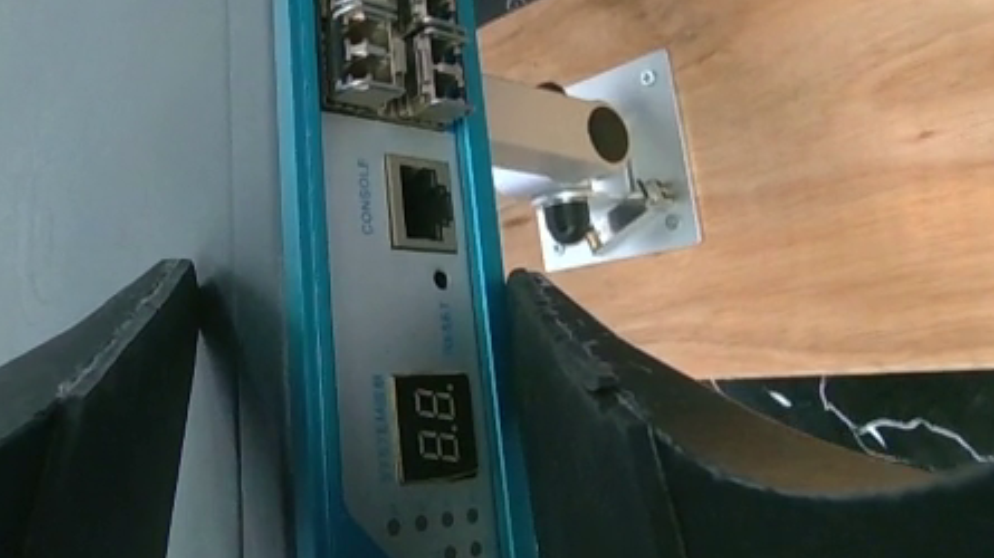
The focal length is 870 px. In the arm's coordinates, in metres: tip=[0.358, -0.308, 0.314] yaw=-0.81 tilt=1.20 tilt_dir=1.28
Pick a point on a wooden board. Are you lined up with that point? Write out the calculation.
Wooden board: at (870, 23)
Going straight down, the gripper lands at: (358, 290)
Error right in the picture ≈ -0.029 m (measured in the arm's xy plane; from this camera angle, the point appears right of the landing spot)
Error up in the picture ≈ 0.103 m
Picture right, in the arm's axes = (cos(yaw), sin(yaw)) = (cos(-0.81), sin(-0.81)) = (0.689, -0.724)
Picture up, in the arm's axes = (-sin(yaw), cos(yaw)) = (0.724, 0.689)
Move = error right · picture right + error up · picture up = -0.029 · (0.689, -0.724) + 0.103 · (0.724, 0.689) = (0.055, 0.092) m
Goal = tip + move = (0.358, -0.308) + (0.055, 0.092) = (0.413, -0.216) m
Distance to move = √(0.055² + 0.092²) = 0.107 m
Lined up (within 0.02 m)? 0.107 ≥ 0.02, so no
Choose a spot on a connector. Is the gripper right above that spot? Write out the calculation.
Connector: at (362, 45)
Going straight down, the gripper lands at: (358, 290)
Error right in the picture ≈ 0.018 m
Error up in the picture ≈ 0.038 m
Picture right, in the arm's axes = (cos(yaw), sin(yaw)) = (cos(-0.81), sin(-0.81)) = (0.689, -0.724)
Picture up, in the arm's axes = (-sin(yaw), cos(yaw)) = (0.724, 0.689)
Move = error right · picture right + error up · picture up = 0.018 · (0.689, -0.724) + 0.038 · (0.724, 0.689) = (0.040, 0.013) m
Goal = tip + move = (0.358, -0.308) + (0.040, 0.013) = (0.398, -0.295) m
Distance to move = √(0.040² + 0.013²) = 0.042 m
Lined up (within 0.02 m)? 0.042 ≥ 0.02, so no
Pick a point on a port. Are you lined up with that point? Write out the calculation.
Port: at (418, 181)
Going straight down, the gripper lands at: (358, 290)
Error right in the picture ≈ 0.016 m
Error up in the picture ≈ 0.018 m
Picture right, in the arm's axes = (cos(yaw), sin(yaw)) = (cos(-0.81), sin(-0.81)) = (0.689, -0.724)
Picture up, in the arm's axes = (-sin(yaw), cos(yaw)) = (0.724, 0.689)
Move = error right · picture right + error up · picture up = 0.016 · (0.689, -0.724) + 0.018 · (0.724, 0.689) = (0.024, 0.001) m
Goal = tip + move = (0.358, -0.308) + (0.024, 0.001) = (0.382, -0.307) m
Distance to move = √(0.024² + 0.001²) = 0.024 m
Lined up (within 0.02 m)? 0.024 ≥ 0.02, so no
